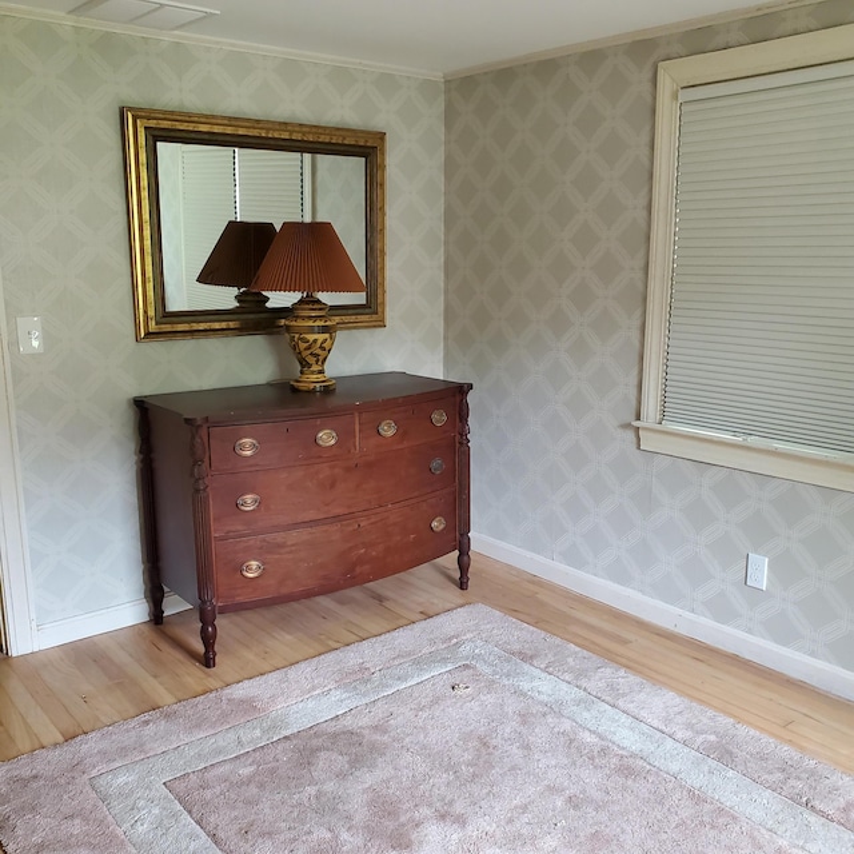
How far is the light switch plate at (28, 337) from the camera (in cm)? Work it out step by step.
Edges: (29, 316), (29, 354)
Physical size ≈ 13.3 cm
Size in pixels = 354 - 316 = 38 px
Focal length ≈ 840 px
Depth = focal length * physical size / size in pixels = 840 * 13.3 / 38 = 294.0 cm
